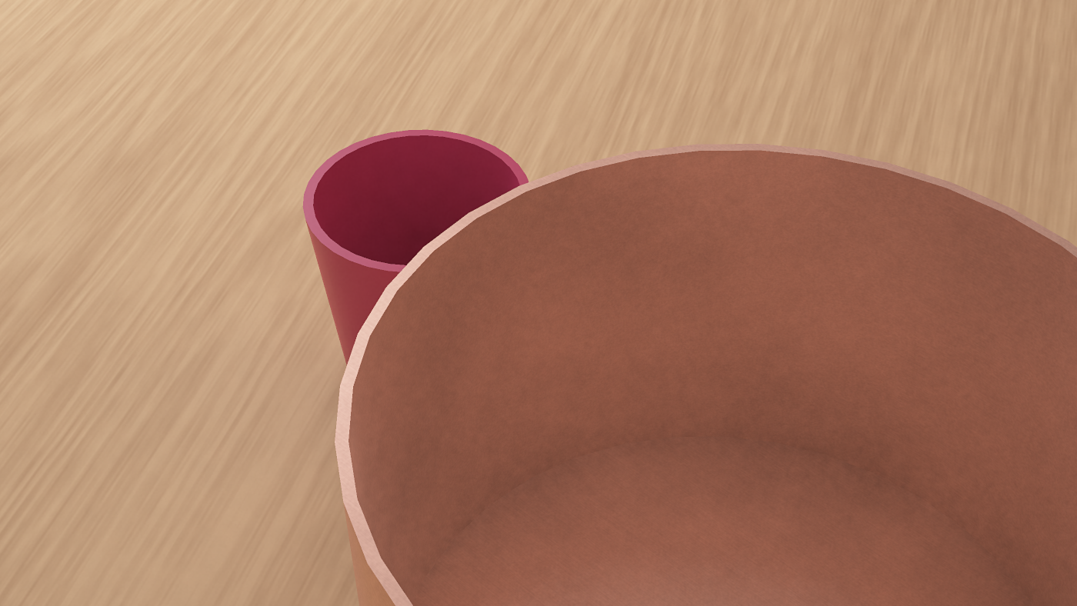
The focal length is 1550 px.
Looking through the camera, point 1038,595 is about 0.443 m away.
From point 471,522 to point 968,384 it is 0.151 m.
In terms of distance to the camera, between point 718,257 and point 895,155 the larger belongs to point 895,155.
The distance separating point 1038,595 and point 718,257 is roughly 0.133 m.
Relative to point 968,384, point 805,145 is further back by 0.176 m.
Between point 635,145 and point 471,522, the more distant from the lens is point 635,145.
